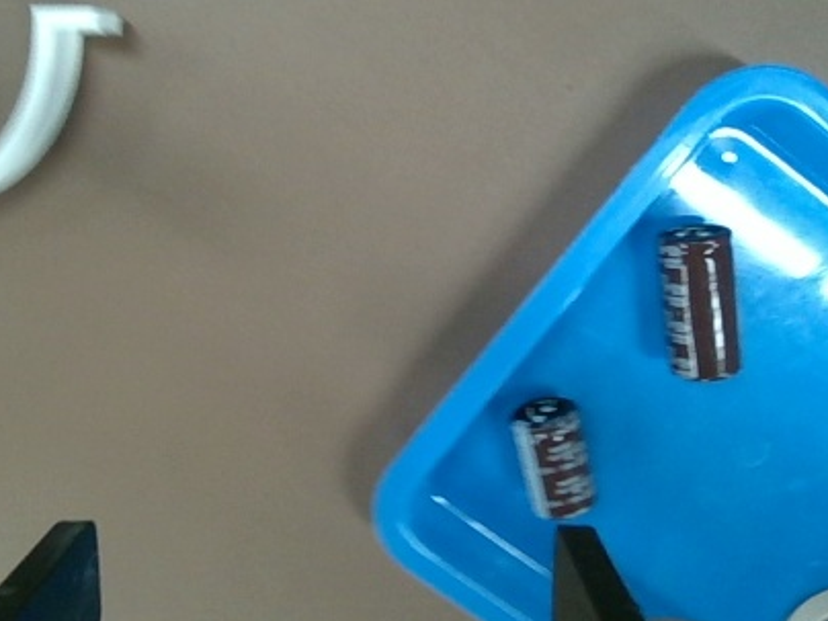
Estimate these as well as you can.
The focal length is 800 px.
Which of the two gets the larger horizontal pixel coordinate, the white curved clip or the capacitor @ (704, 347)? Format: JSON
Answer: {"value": "the capacitor"}
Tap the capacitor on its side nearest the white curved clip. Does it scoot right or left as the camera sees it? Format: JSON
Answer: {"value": "right"}
